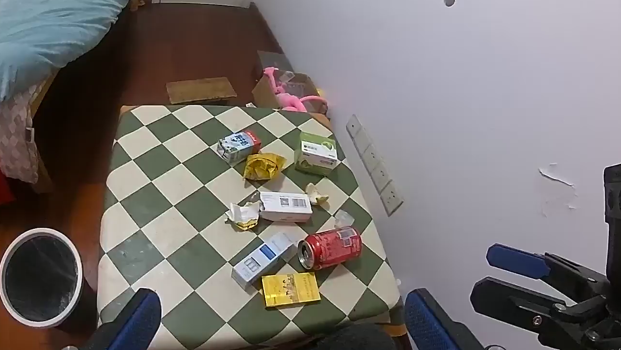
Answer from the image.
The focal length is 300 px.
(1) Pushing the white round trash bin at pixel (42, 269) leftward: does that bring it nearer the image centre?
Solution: no
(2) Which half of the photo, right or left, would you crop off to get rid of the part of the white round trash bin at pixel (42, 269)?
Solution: left
